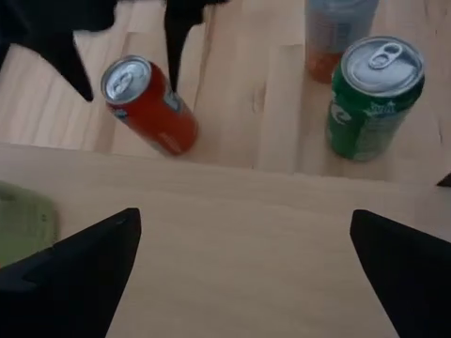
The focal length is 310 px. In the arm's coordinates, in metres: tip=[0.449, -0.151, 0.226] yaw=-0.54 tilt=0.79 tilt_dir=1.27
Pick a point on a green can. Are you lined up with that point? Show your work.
Green can: at (371, 97)
Going straight down, the gripper lands at: (269, 255)
Offset right in the image ≈ 0.079 m
Offset up in the image ≈ 0.109 m
Image right, in the arm's axes = (cos(yaw), sin(yaw)) = (cos(-0.54), sin(-0.54)) = (0.858, -0.514)
Image up, in the arm's axes = (-sin(yaw), cos(yaw)) = (0.514, 0.858)
Move = offset right · image right + offset up · image up = 0.079 · (0.858, -0.514) + 0.109 · (0.514, 0.858) = (0.124, 0.053) m
Target = tip + move = (0.449, -0.151) + (0.124, 0.053) = (0.573, -0.098) m
Length of the move = √(0.124² + 0.053²) = 0.135 m
Lined up (within 0.02 m)? 0.135 ≥ 0.02, so no
